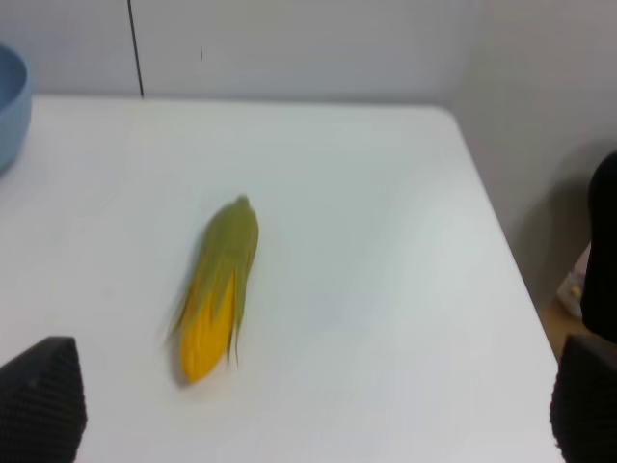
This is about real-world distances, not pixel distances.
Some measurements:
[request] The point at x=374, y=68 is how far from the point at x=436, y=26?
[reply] 3.3 inches
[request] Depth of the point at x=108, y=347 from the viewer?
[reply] 18.2 inches
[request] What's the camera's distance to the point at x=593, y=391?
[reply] 4.2 inches
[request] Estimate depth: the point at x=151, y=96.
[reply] 28.1 inches
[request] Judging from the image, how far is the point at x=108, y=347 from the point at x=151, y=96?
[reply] 14.2 inches
